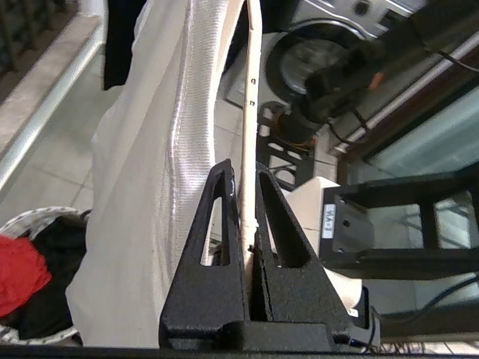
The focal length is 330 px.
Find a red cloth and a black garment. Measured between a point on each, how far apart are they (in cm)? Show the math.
Red cloth: pixel (16, 275), depth ≈ 82.0 cm
Black garment: pixel (40, 318), depth ≈ 82.3 cm
Offset across the image ≈ 12.4 cm
Depth offset = 82.3 - 82.0 = 0.3 cm
Total distance = √(offset across the image² + depth offset²) = √(12.4² + 0.3²) = 12.4 cm
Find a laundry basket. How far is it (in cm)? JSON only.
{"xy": [33, 220], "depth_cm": 91.6}
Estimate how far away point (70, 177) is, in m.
1.252
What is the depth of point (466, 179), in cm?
28.4
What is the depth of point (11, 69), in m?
1.077
